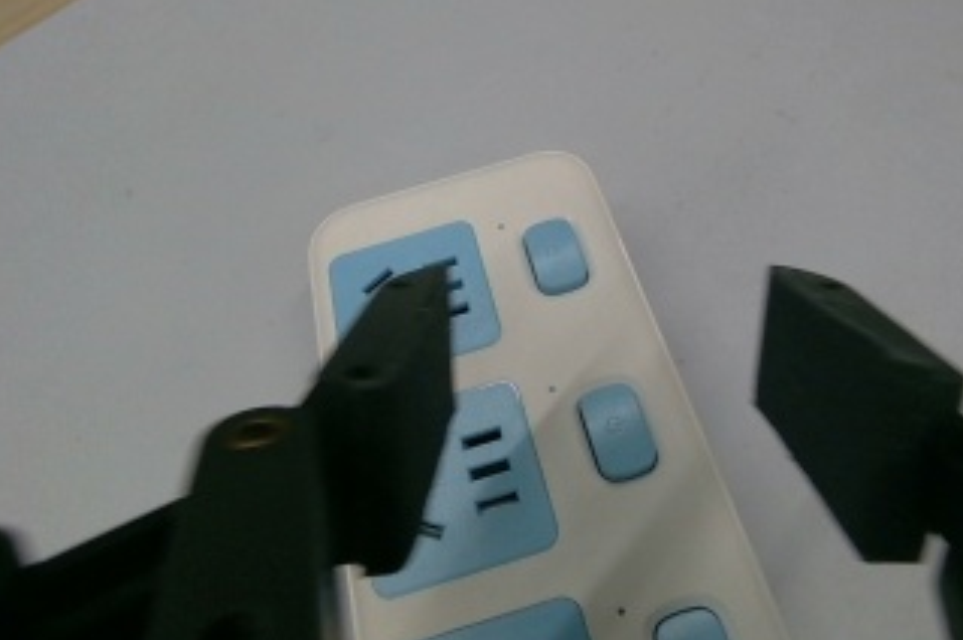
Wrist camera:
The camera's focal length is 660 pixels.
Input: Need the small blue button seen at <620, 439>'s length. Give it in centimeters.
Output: 1.8
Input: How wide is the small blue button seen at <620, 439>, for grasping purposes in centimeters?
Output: 1.2
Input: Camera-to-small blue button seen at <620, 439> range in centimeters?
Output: 12.5
